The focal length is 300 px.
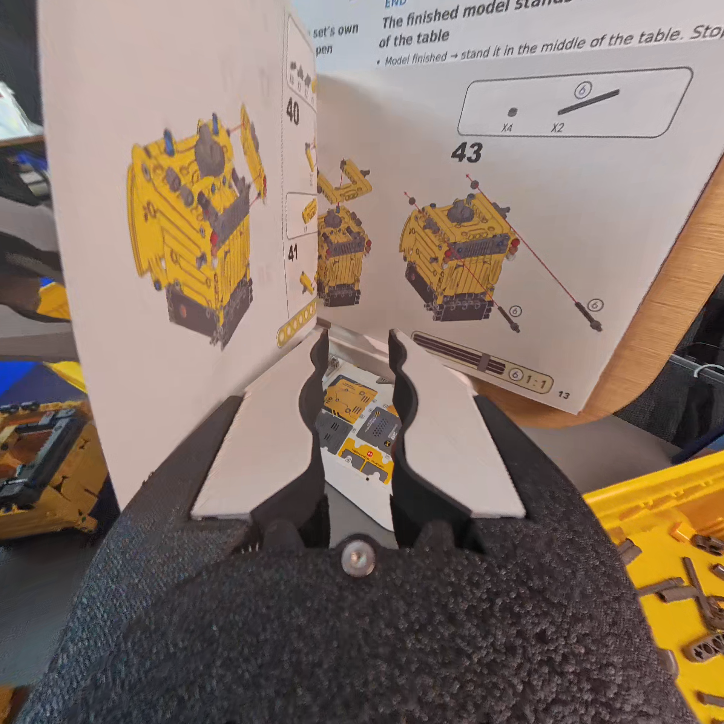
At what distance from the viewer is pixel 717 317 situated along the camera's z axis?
1281 millimetres

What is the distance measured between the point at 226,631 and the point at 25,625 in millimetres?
335

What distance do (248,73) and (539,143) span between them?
106 millimetres

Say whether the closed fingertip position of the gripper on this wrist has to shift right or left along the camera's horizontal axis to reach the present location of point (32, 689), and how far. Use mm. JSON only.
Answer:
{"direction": "left", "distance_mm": 219}

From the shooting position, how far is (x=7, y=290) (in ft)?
0.57

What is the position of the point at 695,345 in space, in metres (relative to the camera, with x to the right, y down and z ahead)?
(1.355, -0.068, 1.236)

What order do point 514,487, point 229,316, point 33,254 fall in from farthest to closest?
point 33,254 → point 229,316 → point 514,487

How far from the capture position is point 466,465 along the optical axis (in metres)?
0.07

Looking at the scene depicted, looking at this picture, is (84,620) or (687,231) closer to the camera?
(84,620)

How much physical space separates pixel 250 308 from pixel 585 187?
0.13 meters

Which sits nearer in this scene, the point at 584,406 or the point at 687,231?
the point at 687,231

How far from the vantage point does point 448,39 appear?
127 millimetres

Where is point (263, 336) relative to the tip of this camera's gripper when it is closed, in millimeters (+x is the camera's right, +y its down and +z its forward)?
(-39, 5, -33)

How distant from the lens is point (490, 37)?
0.12 metres

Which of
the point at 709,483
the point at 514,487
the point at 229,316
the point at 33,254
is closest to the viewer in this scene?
the point at 514,487

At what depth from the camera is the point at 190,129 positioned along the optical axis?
0.232 ft

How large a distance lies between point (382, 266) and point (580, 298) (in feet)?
0.30

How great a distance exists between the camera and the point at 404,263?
158 millimetres

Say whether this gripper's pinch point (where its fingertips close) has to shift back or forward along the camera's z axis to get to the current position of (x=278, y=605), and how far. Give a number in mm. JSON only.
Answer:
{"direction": "back", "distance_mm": 107}

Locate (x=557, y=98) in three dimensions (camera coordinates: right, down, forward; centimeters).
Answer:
(7.2, -9.7, 11.2)

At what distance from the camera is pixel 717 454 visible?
0.18 meters

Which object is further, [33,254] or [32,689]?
[32,689]

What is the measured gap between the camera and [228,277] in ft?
0.31

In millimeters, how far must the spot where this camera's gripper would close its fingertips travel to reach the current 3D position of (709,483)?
249

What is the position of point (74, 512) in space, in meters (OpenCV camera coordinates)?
(-0.224, 0.117, 0.237)

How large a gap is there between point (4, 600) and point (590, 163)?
46.5cm

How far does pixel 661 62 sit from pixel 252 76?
0.13 metres
